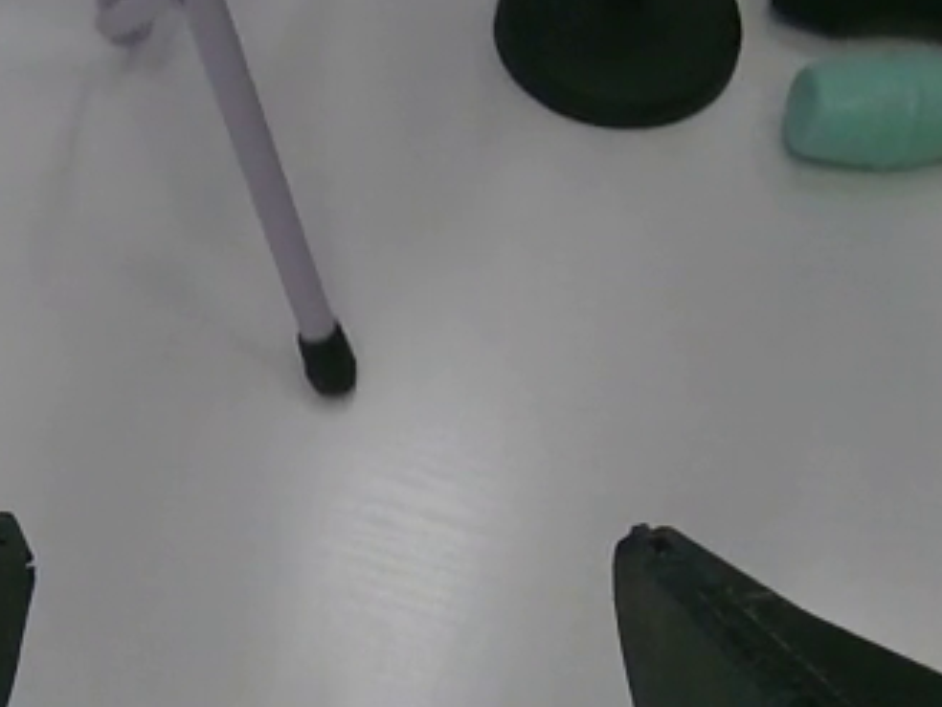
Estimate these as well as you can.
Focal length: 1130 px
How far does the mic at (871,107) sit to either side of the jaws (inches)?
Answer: Right 8.1 in.
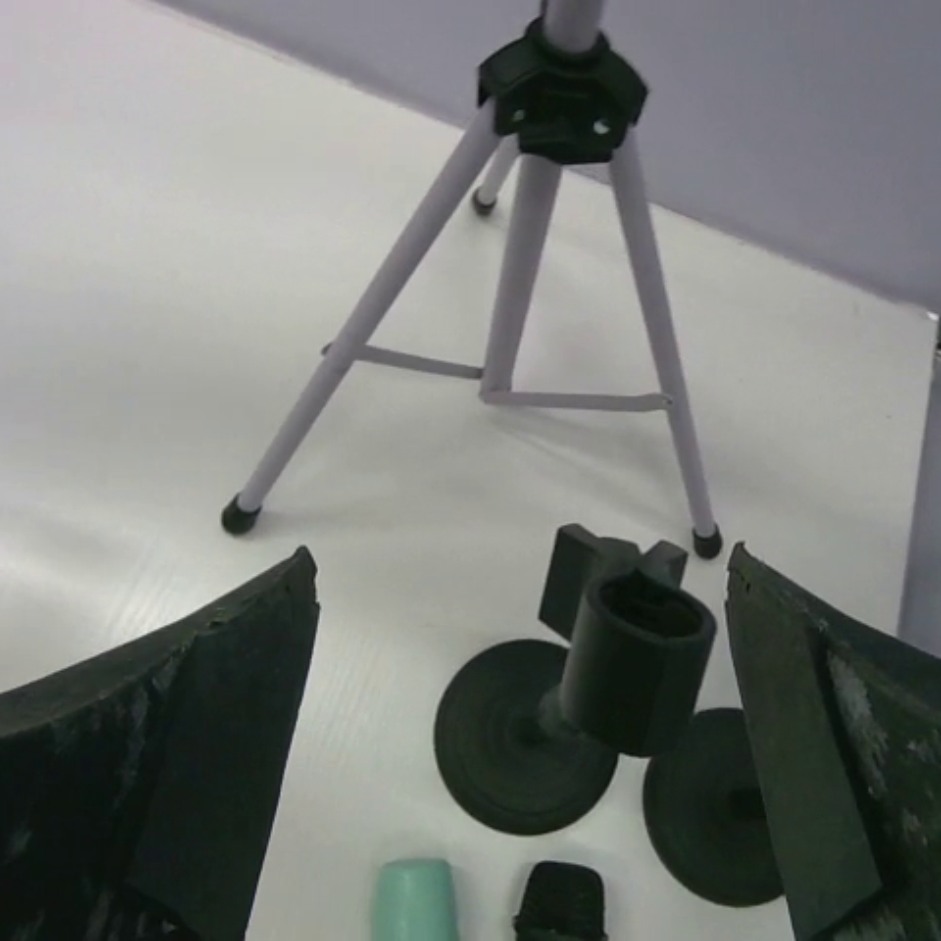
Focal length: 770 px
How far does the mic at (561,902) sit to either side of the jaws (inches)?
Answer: Right 0.4 in.
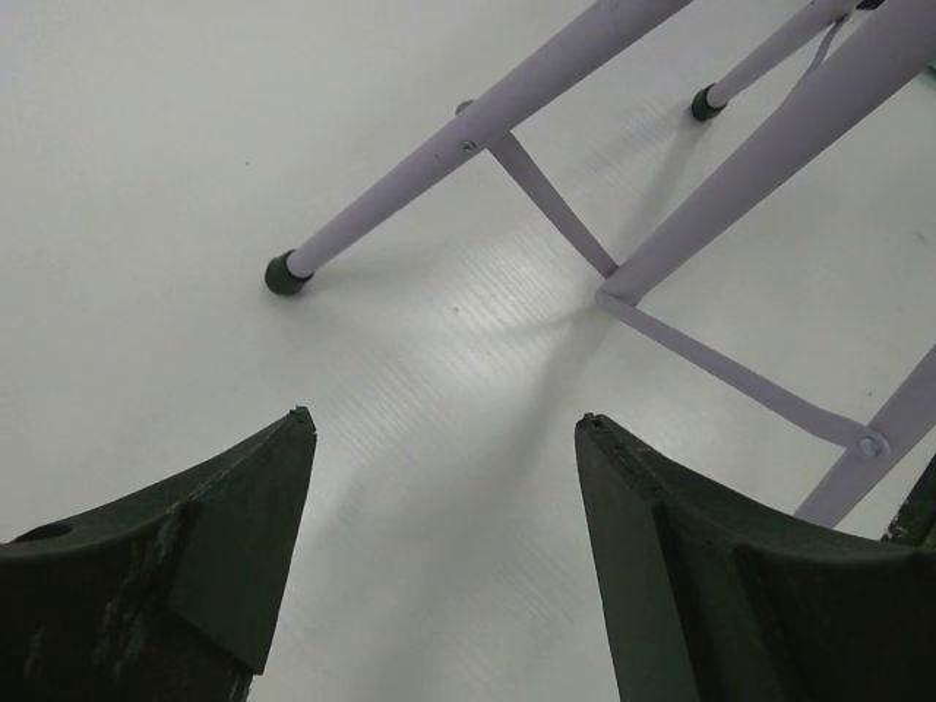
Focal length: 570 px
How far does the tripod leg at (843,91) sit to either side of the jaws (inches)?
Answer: Right 4.6 in.
